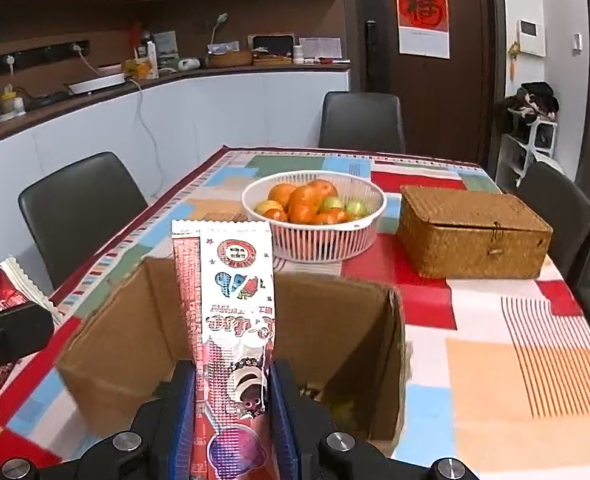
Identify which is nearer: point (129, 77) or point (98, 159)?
point (98, 159)

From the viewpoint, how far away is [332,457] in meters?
0.07

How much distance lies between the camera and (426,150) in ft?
7.76

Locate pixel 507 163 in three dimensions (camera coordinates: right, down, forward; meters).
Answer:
(1.333, -0.485, 2.023)

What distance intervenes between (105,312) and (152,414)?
0.733ft

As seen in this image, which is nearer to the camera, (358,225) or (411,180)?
(358,225)

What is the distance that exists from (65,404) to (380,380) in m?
0.34

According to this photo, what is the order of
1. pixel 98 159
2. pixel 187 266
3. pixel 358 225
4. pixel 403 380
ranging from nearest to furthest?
pixel 187 266
pixel 403 380
pixel 358 225
pixel 98 159

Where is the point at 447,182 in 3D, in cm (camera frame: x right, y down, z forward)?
(41.8, -16.0, 95.2)

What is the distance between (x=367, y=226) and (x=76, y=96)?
1281 millimetres

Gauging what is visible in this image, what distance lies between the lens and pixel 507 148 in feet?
6.55

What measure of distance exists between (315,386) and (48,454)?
0.29 meters

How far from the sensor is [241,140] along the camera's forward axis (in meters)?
2.06

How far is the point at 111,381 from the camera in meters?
0.27

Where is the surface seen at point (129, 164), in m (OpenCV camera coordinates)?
(-0.692, -0.333, 1.458)

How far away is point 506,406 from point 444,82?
2264 mm

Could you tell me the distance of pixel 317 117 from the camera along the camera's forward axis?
1930 mm

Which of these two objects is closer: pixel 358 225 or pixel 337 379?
pixel 337 379

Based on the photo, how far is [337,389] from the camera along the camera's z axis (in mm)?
355

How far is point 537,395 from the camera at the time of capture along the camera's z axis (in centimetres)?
34.9

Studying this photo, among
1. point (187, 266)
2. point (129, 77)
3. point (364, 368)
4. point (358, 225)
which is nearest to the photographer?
point (187, 266)

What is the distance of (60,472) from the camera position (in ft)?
0.18

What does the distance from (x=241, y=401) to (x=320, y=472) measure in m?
0.04
